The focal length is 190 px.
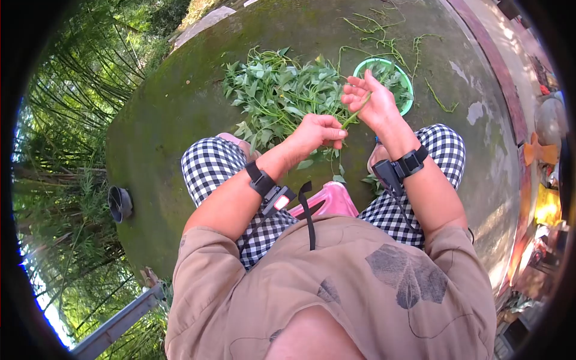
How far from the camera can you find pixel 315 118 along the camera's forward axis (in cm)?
34.0

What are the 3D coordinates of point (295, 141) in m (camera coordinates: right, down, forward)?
(0.001, -0.073, 0.332)

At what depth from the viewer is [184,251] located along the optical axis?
232 millimetres

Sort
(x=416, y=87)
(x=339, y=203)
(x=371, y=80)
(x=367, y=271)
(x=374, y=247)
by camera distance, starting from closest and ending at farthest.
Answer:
(x=367, y=271)
(x=374, y=247)
(x=371, y=80)
(x=339, y=203)
(x=416, y=87)

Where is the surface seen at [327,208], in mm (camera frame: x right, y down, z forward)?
(102, 83, 570)

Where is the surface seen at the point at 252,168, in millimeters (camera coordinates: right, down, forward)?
(-76, -23, 322)

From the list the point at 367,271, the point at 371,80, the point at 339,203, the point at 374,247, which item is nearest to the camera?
the point at 367,271

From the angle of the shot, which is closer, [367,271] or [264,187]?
[367,271]

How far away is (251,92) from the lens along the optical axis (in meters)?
0.655

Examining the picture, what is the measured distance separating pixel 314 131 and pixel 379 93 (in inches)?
5.69

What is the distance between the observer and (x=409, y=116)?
0.732m

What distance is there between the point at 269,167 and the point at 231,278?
192 millimetres

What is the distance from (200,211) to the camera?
0.972ft

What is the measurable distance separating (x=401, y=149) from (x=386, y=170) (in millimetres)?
46

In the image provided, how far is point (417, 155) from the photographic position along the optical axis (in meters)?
0.261

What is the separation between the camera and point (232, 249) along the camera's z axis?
293mm

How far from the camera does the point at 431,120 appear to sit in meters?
0.713

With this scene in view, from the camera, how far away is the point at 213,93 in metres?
0.836

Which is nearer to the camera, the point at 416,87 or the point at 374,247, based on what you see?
the point at 374,247

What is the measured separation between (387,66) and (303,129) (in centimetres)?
68.2

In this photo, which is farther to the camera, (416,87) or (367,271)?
(416,87)

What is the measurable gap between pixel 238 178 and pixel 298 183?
533mm

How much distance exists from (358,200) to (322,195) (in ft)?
0.907
